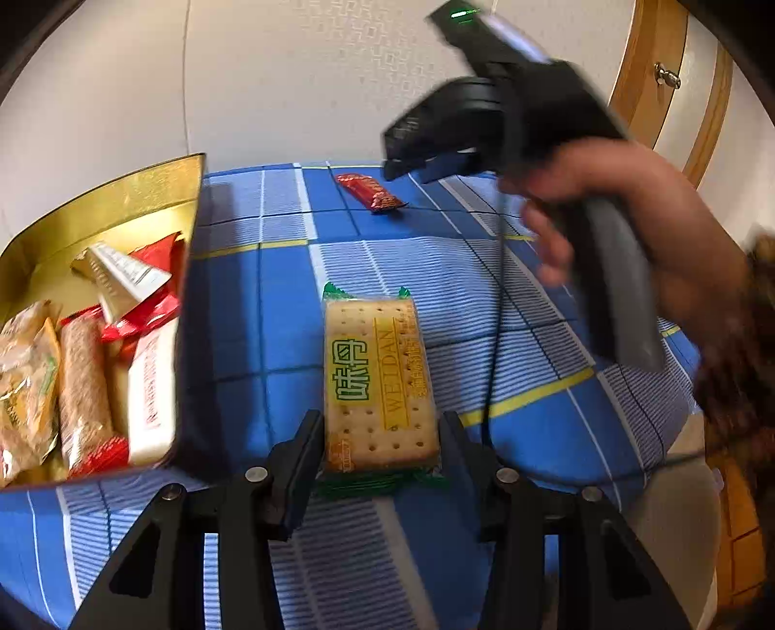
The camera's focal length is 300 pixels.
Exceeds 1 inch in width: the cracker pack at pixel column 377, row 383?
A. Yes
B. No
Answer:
A. Yes
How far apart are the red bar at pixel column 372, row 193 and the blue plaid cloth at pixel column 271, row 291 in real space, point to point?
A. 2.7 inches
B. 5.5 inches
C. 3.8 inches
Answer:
B. 5.5 inches
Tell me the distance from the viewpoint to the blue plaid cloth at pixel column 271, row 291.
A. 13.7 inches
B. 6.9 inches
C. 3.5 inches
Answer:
B. 6.9 inches
